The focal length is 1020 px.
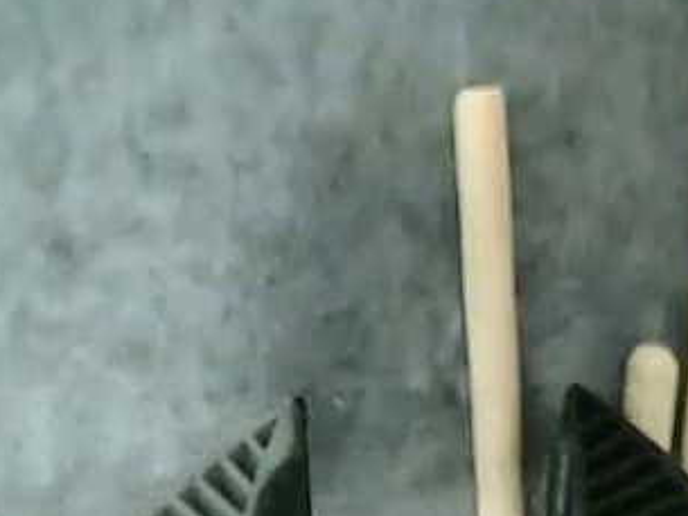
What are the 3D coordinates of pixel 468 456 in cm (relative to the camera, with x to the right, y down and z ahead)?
(1.6, 2.5, 12.8)

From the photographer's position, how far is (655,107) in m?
0.12

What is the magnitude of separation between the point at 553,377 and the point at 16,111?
72 mm

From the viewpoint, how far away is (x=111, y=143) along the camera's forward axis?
0.12 m

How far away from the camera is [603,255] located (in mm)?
124

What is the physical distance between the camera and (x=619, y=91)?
122 mm

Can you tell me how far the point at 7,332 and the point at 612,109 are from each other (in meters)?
0.08

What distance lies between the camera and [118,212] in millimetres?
125

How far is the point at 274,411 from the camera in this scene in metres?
0.12

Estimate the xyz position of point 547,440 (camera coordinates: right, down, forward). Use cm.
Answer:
(2.6, 2.4, 12.9)

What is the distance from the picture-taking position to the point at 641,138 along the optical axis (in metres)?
0.12

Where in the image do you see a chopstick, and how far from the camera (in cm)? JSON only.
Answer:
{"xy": [481, 267], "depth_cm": 12.1}

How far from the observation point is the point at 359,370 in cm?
12.7

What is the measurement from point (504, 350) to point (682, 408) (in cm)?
2.6
